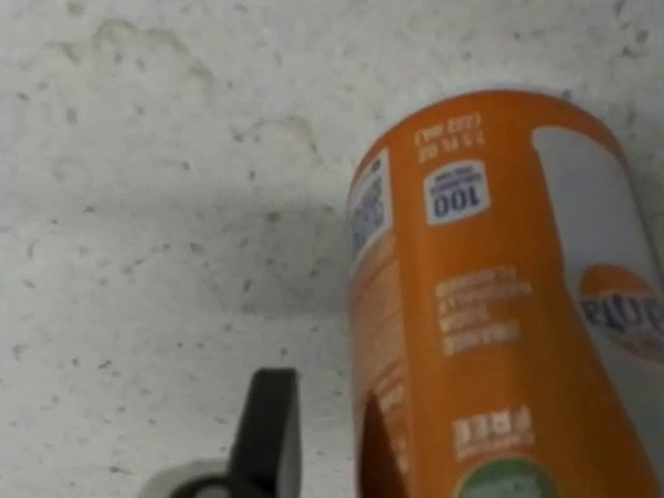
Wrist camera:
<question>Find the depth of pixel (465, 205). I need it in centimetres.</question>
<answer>15.1 centimetres</answer>
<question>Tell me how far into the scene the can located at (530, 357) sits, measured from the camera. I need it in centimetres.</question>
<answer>12.9 centimetres</answer>
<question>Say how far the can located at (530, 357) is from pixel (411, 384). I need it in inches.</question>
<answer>0.7 inches</answer>
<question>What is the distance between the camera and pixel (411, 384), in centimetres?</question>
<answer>13.7 centimetres</answer>
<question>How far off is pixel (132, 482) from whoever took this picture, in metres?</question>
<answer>0.272 metres</answer>
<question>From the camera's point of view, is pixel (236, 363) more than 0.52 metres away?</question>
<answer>no</answer>
